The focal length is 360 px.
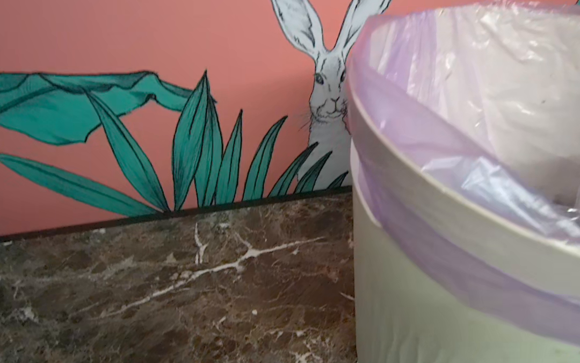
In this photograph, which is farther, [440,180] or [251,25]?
[251,25]

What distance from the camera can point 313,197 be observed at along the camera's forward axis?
22.71 inches

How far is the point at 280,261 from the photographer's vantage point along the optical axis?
1.606 ft

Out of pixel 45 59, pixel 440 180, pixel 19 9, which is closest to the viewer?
pixel 440 180

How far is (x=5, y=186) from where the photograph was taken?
54.8 cm

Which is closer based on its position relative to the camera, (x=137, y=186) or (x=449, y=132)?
(x=449, y=132)

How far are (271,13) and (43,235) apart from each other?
42.0cm

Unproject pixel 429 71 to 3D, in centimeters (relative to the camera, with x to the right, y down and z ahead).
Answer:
(12.1, -8.8, 30.0)

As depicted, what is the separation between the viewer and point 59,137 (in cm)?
51.7

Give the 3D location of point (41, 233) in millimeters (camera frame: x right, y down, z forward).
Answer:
(-338, 71, 576)

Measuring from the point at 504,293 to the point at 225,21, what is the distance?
0.419 m

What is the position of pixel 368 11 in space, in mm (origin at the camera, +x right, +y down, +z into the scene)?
(104, -202, 462)

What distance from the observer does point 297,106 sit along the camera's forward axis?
0.527 meters

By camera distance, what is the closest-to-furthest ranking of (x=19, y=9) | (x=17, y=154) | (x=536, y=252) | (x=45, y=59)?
(x=536, y=252), (x=19, y=9), (x=45, y=59), (x=17, y=154)

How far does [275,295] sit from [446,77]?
0.304 metres

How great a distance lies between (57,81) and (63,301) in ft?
0.788

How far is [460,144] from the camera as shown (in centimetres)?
13.7

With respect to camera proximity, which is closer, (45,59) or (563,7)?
(563,7)

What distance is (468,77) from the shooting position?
12.16 inches

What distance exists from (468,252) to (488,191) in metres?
0.025

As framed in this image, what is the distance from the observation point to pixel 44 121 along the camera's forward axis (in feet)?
1.650

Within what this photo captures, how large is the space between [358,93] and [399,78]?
0.425 feet

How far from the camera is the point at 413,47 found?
0.282 metres
